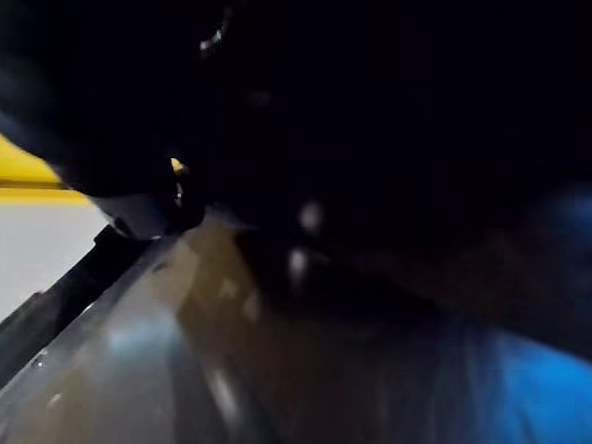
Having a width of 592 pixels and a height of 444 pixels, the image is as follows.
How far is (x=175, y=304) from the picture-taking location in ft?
0.377

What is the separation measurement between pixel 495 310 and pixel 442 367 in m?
0.017

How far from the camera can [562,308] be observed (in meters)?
0.076

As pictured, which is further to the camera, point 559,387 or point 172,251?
point 172,251

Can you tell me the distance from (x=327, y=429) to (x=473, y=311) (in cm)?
4.0

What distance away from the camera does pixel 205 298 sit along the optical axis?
113 millimetres

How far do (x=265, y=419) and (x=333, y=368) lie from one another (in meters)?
0.018

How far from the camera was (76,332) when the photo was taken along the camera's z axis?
0.112 m

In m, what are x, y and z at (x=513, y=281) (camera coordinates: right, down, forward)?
(0.046, 0.013, 0.077)

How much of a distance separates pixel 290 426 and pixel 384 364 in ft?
0.079

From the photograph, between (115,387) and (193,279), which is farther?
(193,279)

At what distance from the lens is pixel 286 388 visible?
0.075 meters

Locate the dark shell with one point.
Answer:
[404,112]

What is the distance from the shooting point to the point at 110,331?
0.110 m

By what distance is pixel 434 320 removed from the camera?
7.8 cm

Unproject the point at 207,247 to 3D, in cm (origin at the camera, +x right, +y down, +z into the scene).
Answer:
(-3.2, 0.9, 12.3)

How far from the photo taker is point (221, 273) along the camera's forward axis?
11.6 centimetres
